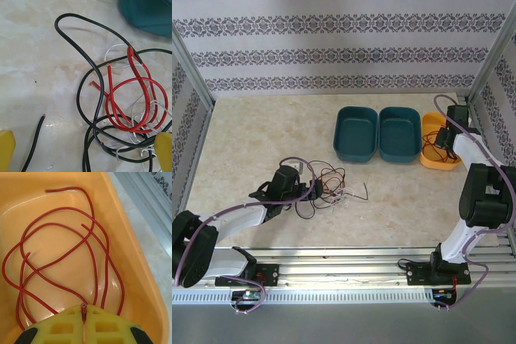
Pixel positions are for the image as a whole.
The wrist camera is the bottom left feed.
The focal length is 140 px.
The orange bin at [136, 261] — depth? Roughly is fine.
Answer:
0.14 meters
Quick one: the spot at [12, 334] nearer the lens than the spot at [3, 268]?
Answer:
Yes
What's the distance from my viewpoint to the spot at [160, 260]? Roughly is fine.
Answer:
0.20 meters
